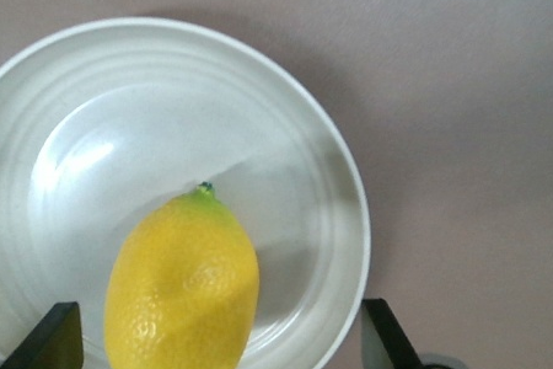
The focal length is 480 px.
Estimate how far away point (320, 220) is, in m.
0.22
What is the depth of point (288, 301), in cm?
23.2
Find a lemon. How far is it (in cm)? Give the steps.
Location: (183, 284)
Opposite edges: (109, 281), (255, 302)
Size in pixels = √((255 - 109)² + (302 - 281)²) = 148 px
Actual size ≈ 5.9 cm
Distance from the camera = focal length × actual size / size in pixels = 480 × 5.9 / 148 = 19.1 cm
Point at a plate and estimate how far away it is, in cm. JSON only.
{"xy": [116, 113], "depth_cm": 22.5}
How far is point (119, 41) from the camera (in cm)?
20.8
